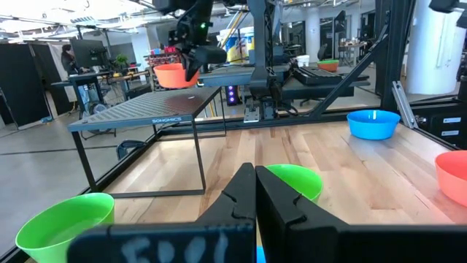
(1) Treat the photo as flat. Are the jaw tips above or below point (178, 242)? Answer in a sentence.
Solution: The jaw tips appear above point (178, 242) in the photo.
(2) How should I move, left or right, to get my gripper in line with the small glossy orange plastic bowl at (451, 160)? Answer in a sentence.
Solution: The answer is right.
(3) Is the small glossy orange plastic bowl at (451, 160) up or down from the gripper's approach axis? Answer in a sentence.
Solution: The gripper should go down.
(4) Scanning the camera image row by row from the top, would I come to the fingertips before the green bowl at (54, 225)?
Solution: Yes.
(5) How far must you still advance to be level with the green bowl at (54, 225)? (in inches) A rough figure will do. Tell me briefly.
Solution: 6 inches forward.
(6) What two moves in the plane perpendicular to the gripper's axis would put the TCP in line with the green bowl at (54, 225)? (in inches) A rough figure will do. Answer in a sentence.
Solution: Go 10 inches left and 6 inches down.
